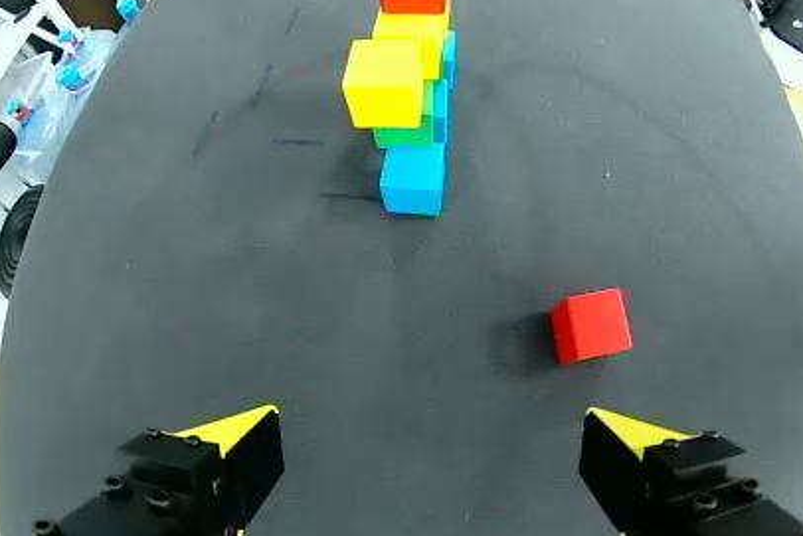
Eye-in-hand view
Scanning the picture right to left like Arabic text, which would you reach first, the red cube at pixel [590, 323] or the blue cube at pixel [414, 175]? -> the red cube
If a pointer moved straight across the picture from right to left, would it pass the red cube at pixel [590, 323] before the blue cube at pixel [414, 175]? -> yes
